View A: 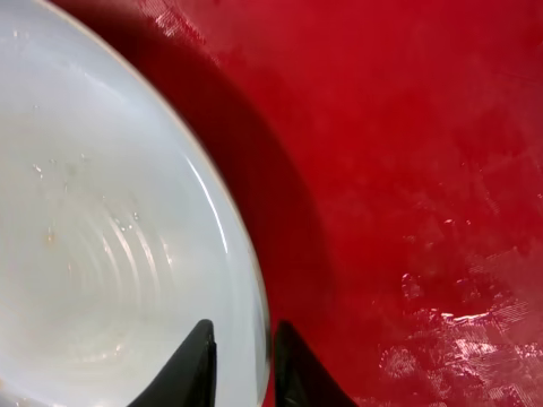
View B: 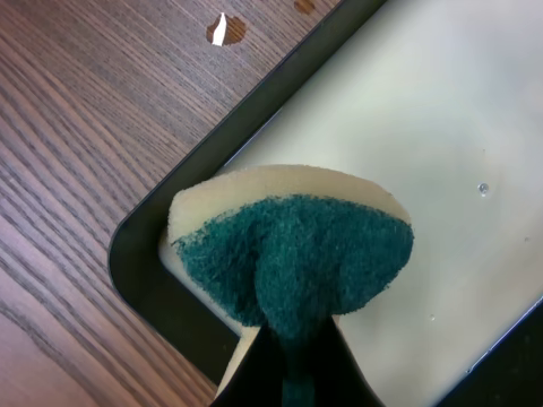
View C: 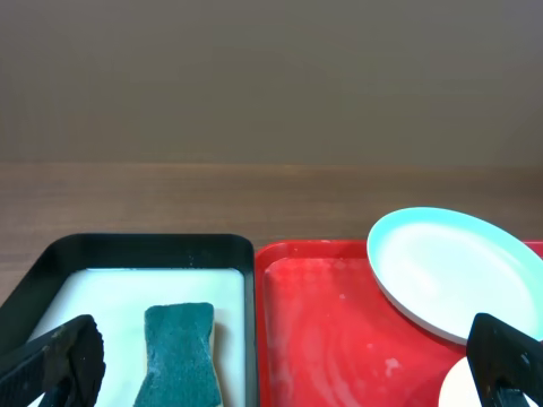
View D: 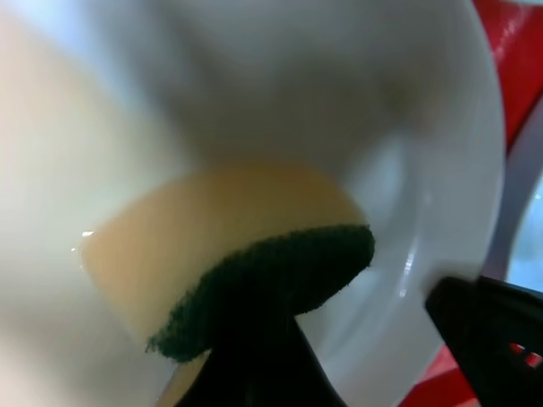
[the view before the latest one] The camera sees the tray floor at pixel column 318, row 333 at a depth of 31.1 cm.
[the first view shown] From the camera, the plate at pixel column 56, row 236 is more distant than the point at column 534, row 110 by 3.2 cm.
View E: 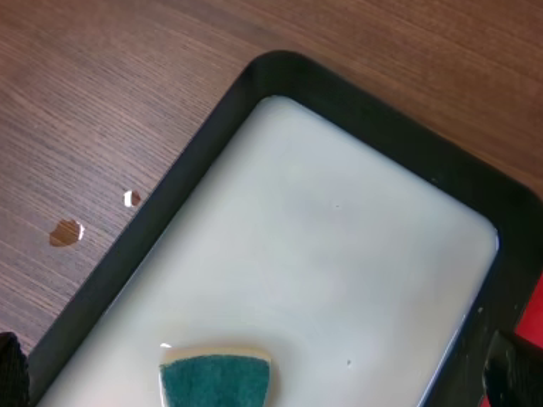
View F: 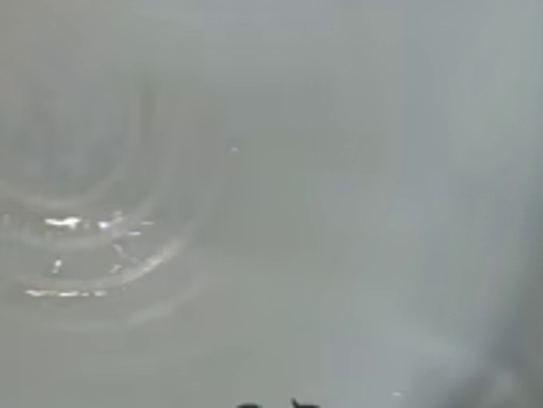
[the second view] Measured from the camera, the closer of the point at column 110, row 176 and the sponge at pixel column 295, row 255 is the sponge at pixel column 295, row 255.
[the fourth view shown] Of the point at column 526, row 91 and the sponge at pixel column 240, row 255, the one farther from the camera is the point at column 526, row 91.
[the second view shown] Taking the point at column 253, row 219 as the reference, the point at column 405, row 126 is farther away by 10.5 cm.
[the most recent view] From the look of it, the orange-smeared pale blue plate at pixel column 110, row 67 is 12.9 cm from the camera.
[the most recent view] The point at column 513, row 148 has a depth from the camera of 11.1 cm.
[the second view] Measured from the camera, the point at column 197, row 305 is 18.8 cm away.
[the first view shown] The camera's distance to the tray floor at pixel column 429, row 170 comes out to 9.3 cm.
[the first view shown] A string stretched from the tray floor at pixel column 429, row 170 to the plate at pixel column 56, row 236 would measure 11.4 cm.
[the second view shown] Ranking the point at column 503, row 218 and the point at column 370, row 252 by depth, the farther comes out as the point at column 503, row 218.
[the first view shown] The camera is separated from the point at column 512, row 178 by 9.1 cm.
